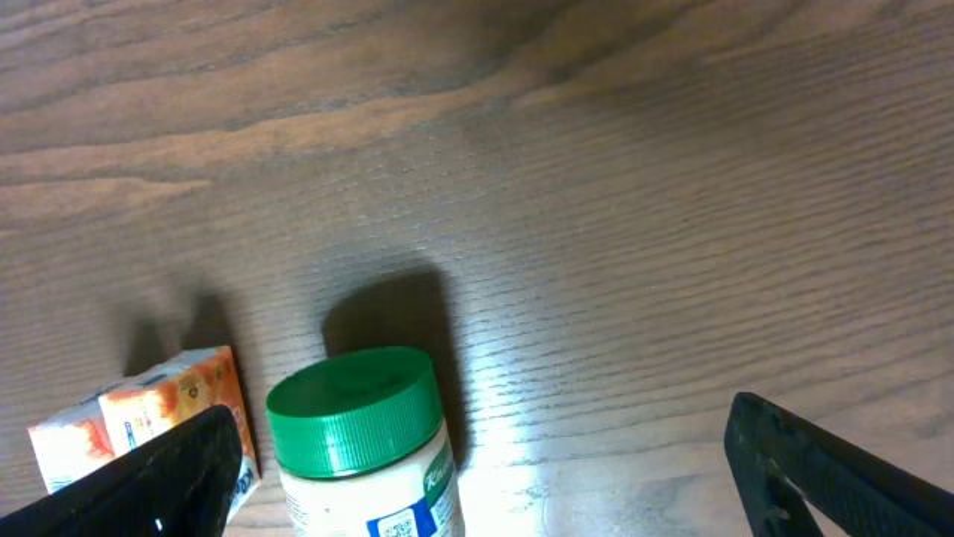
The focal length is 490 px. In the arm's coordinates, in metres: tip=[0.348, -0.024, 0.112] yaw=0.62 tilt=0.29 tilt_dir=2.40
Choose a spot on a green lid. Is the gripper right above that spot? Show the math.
Green lid: pixel (355, 412)
Going straight down, the gripper lands at: (491, 306)
Offset right in the picture ≈ -0.043 m
Offset up in the picture ≈ -0.023 m
Picture right, in the arm's axes = (cos(yaw), sin(yaw)) = (cos(0.62), sin(0.62)) = (0.814, 0.581)
Picture up, in the arm's axes = (-sin(yaw), cos(yaw)) = (-0.581, 0.814)
Move = offset right × picture right + offset up × picture up = -0.043 × (0.814, 0.581) + (-0.023) × (-0.581, 0.814) = (-0.022, -0.044) m
Target = tip + move = (0.348, -0.024) + (-0.022, -0.044) = (0.326, -0.068) m
Length of the move = √((-0.022)² + (-0.044)²) = 0.049 m
Lined up (within 0.02 m)? 0.049 ≥ 0.02, so no
